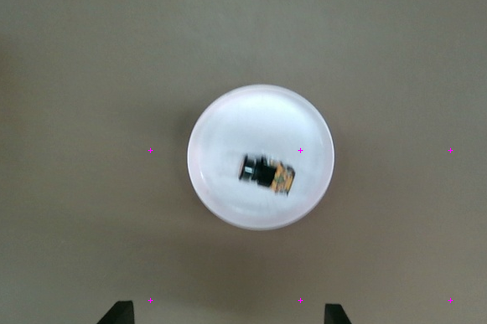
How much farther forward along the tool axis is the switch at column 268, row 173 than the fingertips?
9.6 inches
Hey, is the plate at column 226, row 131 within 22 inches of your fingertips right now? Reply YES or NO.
YES
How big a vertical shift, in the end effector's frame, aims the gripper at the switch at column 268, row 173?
2.2 inches up
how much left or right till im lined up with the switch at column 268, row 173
1.2 inches to the right
